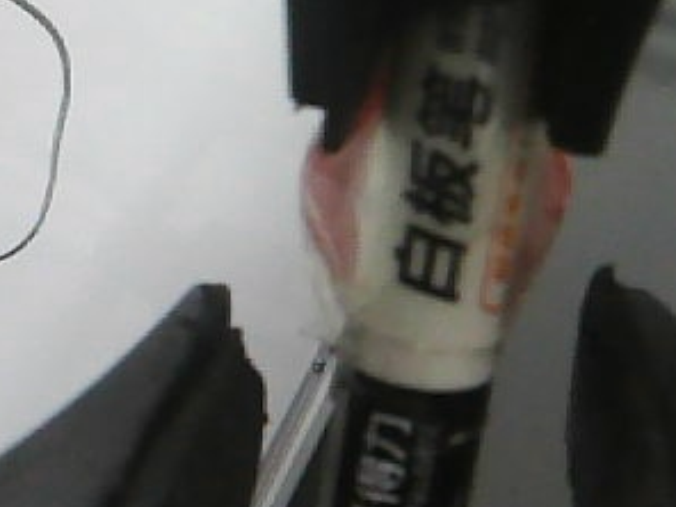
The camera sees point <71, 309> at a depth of 14.7 inches.
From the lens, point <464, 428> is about 4.4 inches away.
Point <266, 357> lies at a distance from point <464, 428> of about 12.5 inches.
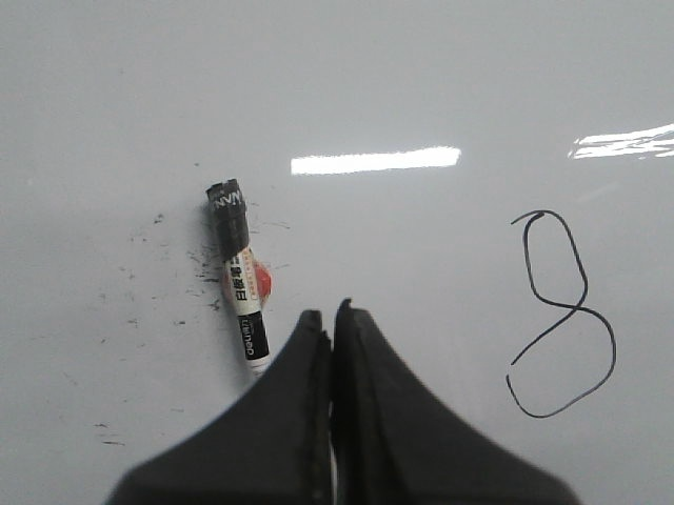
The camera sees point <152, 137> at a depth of 12.6 inches.
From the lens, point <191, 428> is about 13.3 inches away.
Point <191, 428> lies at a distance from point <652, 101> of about 15.2 inches.
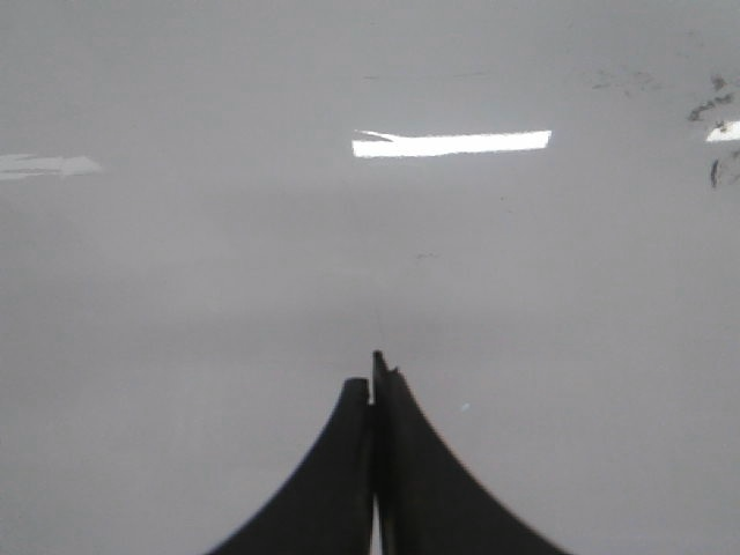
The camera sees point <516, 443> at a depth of 12.6 inches.
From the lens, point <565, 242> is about 12.3 inches away.
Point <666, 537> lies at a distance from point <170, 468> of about 11.3 inches.
